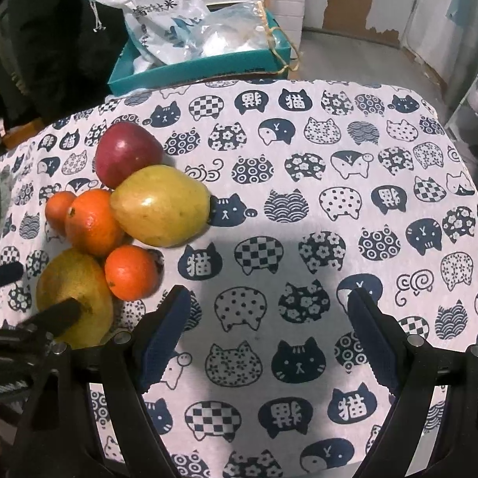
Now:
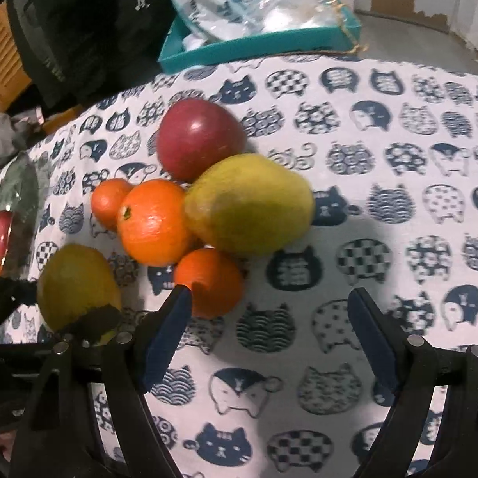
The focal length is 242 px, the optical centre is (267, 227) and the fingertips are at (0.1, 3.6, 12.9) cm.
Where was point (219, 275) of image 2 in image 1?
[136, 267]
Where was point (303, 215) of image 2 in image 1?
[199, 215]
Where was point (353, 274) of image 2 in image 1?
[249, 265]
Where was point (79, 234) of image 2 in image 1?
[35, 239]
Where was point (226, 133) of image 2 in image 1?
[146, 152]
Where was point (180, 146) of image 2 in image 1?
[110, 162]
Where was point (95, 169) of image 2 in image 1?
[49, 183]
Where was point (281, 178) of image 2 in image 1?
[179, 184]
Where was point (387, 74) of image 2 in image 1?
[297, 93]
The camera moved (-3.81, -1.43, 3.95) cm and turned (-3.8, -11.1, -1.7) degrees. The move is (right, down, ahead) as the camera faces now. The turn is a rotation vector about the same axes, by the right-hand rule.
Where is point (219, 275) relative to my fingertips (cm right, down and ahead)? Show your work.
Match in image 1: (136, 267)
Lens distortion: too large to triangulate
Depth by eye ≈ 13.6 cm
Right of the camera = (x - centre x) · depth / focal length = (219 - 267) · 13.6 / 242 = -2.7 cm
Down from the camera = (y - centre y) · depth / focal length = (275 - 227) · 13.6 / 242 = 2.7 cm
From the fingertips = (right, down, depth) - fingertips = (-2.7, 2.7, 13.6) - (0.1, 3.6, 12.9) = (-2.8, -0.9, 0.7) cm
Between the fingers? maybe
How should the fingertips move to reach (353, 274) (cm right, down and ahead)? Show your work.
Match in image 1: (249, 265)
Lens distortion: too large to triangulate
Depth by eye ≈ 16.0 cm
Right of the camera ≈ 6.0 cm
Down from the camera ≈ 3.2 cm
From the fingertips = (right, down, depth) - fingertips = (6.0, 3.2, 16.0) - (0.1, 3.6, 12.9) = (5.9, -0.4, 3.1) cm
Between the fingers? no
